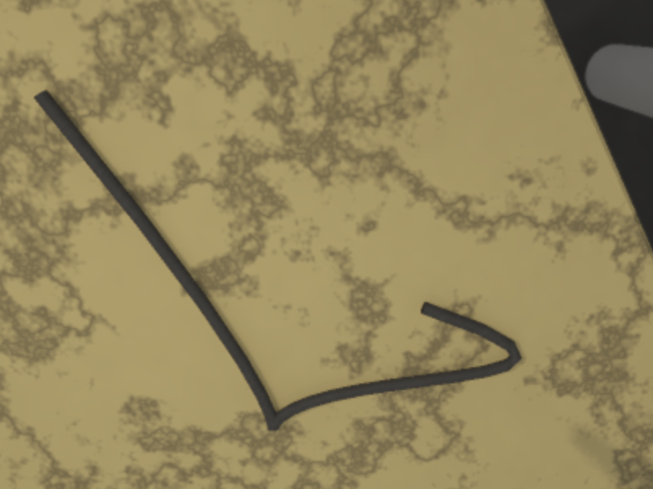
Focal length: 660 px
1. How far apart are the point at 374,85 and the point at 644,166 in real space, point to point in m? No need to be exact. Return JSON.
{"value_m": 0.98}
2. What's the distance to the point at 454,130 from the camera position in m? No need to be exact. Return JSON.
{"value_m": 0.28}
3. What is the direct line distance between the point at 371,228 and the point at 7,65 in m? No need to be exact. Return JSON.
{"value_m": 0.16}
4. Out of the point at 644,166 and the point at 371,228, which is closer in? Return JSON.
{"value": "point at 371,228"}
